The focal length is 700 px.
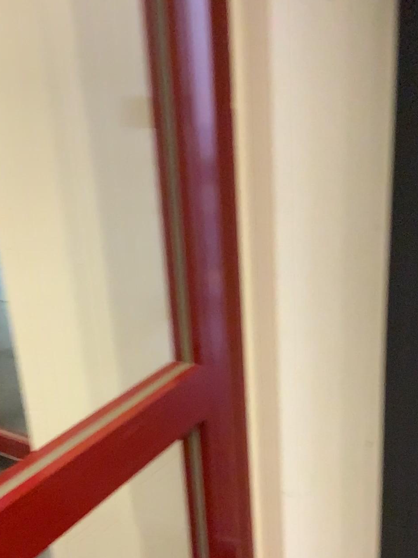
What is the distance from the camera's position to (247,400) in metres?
1.15

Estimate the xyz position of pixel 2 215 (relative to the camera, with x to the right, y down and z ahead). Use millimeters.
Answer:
(-445, -138, 1508)

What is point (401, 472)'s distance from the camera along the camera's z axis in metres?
1.60

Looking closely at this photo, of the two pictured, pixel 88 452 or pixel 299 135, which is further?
pixel 299 135

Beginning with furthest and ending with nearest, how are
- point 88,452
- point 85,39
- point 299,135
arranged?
1. point 85,39
2. point 299,135
3. point 88,452

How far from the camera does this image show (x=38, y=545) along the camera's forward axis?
80 centimetres

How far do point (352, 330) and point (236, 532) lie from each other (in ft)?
1.58

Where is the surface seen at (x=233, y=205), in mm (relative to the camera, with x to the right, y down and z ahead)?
(36, -107, 1039)

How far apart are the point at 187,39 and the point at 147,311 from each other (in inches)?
18.9

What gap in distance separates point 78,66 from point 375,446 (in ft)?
3.30

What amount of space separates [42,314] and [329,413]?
67cm

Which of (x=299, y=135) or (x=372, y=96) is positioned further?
(x=372, y=96)

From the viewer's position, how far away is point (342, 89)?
1226 millimetres

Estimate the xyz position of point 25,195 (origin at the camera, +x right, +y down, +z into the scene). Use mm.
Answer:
(-395, -180, 1510)

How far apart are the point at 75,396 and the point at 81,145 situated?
55cm

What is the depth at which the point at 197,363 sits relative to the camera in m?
1.09

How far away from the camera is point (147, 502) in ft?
4.72

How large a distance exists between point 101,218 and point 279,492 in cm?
60

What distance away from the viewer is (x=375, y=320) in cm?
145

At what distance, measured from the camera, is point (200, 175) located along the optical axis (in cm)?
104

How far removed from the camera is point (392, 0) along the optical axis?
1268mm

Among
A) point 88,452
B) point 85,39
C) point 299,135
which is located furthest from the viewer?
point 85,39
